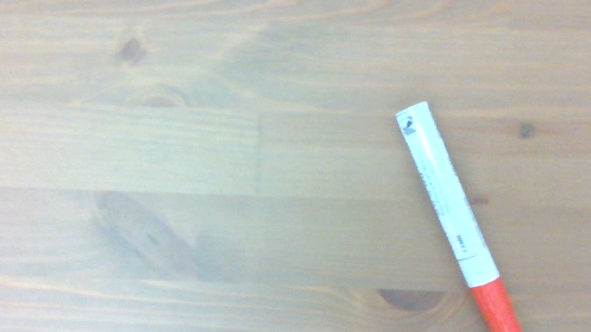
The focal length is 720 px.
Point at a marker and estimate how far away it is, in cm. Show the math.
Pixel: (461, 226)
Endpoints: (447, 240), (478, 226)
Apparent span = sqrt((478 - 447)^2 + (240 - 226)^2) = 34 px
True span ≈ 1.6 cm
Depth = focal length * true span / apparent span = 720 * 1.6 / 34 = 33.9 cm
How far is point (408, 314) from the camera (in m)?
0.363
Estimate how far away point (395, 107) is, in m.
0.368
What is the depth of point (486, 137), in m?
0.366
